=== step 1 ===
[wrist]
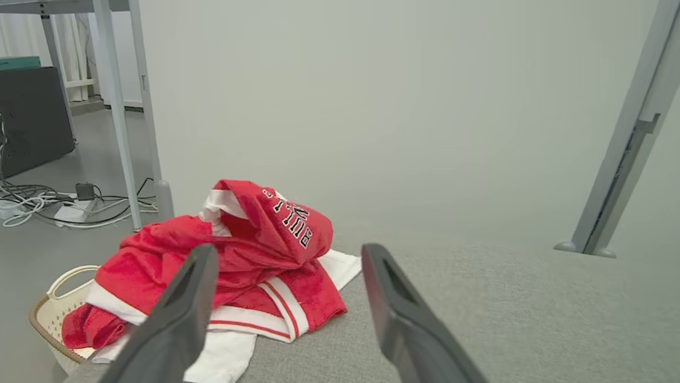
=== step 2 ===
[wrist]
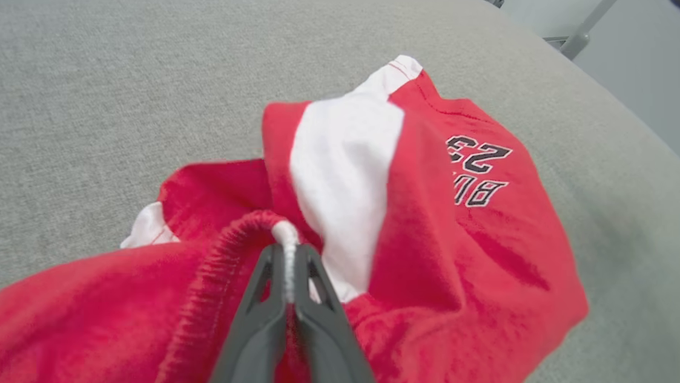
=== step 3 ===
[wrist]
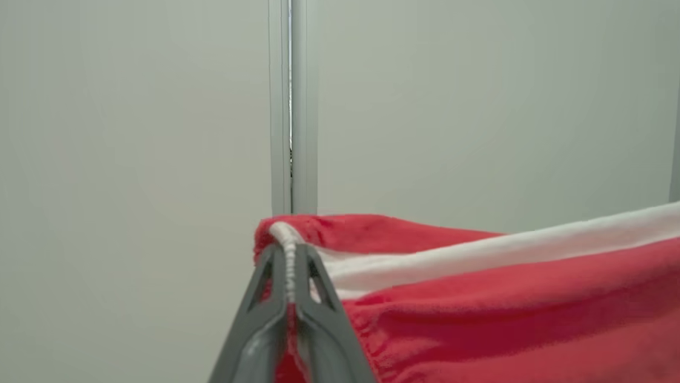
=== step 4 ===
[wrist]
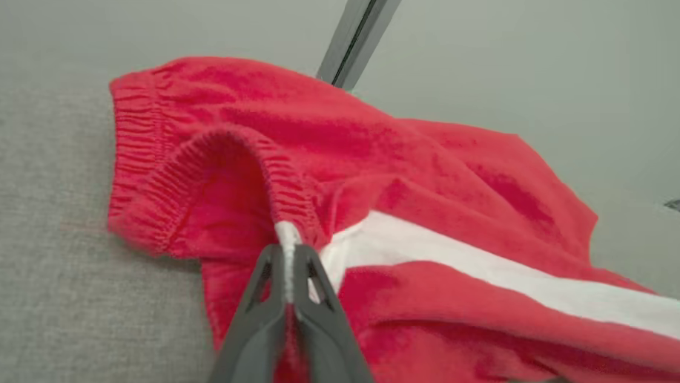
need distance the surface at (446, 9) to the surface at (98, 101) 0.494 m
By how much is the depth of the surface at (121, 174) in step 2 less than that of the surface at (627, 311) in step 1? 0.188 m
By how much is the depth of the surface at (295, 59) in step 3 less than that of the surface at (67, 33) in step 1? 2.054 m
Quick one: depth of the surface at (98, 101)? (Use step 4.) 0.163 m
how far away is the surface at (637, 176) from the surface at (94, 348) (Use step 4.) 1.109 m
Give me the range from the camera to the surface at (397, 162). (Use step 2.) 0.115 m
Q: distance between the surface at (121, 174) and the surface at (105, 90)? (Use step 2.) 0.059 m
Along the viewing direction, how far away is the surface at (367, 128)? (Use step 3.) 0.604 m
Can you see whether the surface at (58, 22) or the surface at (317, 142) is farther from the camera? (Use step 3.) the surface at (317, 142)
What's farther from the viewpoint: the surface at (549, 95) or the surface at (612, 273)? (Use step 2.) the surface at (549, 95)
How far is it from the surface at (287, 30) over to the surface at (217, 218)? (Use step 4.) 0.404 m
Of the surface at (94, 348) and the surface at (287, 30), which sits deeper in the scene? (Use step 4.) the surface at (287, 30)
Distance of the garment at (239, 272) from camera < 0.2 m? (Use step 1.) no
